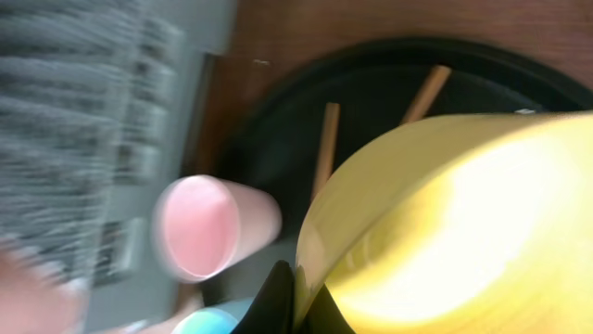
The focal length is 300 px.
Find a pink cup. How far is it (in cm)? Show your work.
Location: (195, 233)
Endpoints: (160, 248), (260, 191)
Size in pixels = √((260 - 160)² + (248 - 191)²) = 115 px
True size ≈ 9.6 cm
Distance = focal length × true size / size in pixels = 300 × 9.6 / 115 = 25.0 cm
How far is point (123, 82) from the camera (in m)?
0.263
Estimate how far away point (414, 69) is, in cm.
24.6
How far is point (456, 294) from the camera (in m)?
0.119
